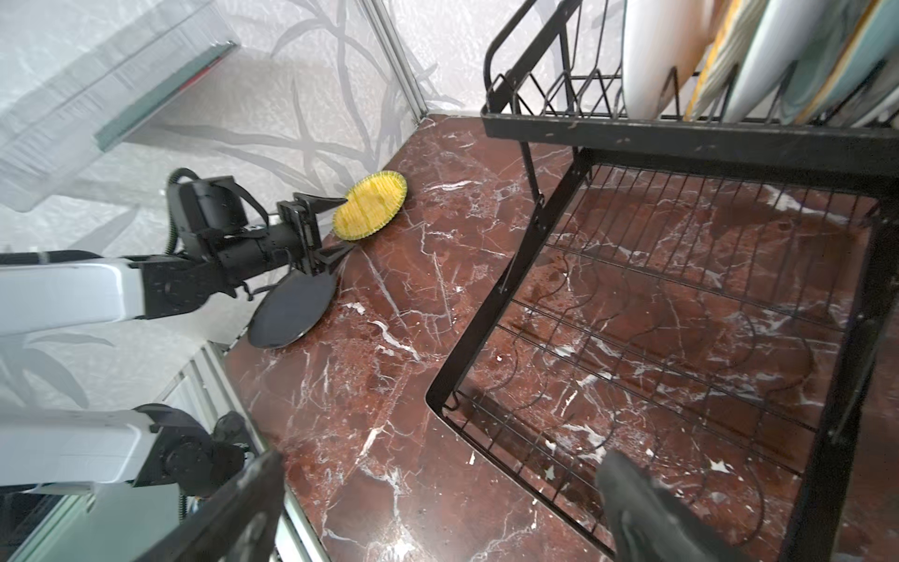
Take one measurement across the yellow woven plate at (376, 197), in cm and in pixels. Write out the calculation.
Actual span ≈ 17.7 cm
Opposite edges: (338, 236), (400, 174)
Span in pixels = √((400 − 338)² + (236 − 174)²) = 88 px
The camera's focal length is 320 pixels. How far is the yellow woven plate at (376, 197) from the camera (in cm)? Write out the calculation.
Distance from the camera = focal length × actual span / span in pixels = 320 × 17.7 / 88 = 64.4 cm
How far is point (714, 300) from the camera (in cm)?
34.2
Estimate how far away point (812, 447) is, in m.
0.257
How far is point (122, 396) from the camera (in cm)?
61.2
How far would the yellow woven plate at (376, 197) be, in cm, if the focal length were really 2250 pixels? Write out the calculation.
Distance from the camera = focal length × actual span / span in pixels = 2250 × 17.7 / 88 = 452.6 cm
